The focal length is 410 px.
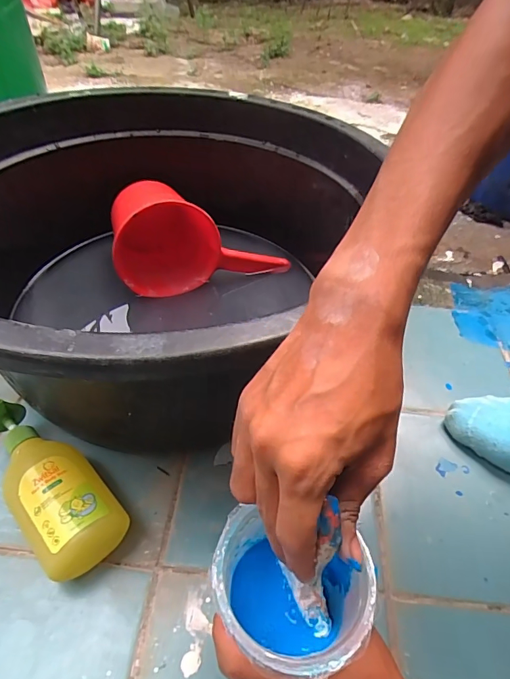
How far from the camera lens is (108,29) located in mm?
2110

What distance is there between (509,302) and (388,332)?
1.848 feet

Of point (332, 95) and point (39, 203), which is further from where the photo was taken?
point (332, 95)

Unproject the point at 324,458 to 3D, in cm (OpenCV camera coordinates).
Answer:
(3.0, 5.2, 18.2)

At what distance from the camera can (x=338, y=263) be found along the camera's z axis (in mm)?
222

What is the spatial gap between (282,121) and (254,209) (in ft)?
0.495

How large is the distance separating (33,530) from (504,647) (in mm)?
398

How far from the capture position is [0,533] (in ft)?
1.247

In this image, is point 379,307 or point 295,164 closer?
point 379,307

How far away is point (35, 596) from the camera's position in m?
0.346

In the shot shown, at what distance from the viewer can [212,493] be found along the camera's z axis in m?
0.416

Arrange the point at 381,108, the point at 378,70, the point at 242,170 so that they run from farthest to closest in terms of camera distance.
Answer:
the point at 378,70 → the point at 381,108 → the point at 242,170

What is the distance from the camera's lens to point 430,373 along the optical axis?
1.795ft

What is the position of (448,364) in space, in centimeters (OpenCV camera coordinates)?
(26.1, 3.3, 56.0)

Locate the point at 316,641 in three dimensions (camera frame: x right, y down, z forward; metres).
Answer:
(0.038, 0.187, 0.257)

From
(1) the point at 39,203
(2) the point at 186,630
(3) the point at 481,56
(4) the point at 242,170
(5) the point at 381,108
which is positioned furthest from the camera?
(5) the point at 381,108

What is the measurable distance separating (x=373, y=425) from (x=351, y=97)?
66.68 inches

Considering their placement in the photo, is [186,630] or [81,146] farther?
[81,146]

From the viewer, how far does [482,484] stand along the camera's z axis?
1.443 feet

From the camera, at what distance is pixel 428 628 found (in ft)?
1.134

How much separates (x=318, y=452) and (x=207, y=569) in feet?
0.827

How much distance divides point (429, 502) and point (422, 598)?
0.091 m

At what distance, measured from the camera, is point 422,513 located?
1.366ft
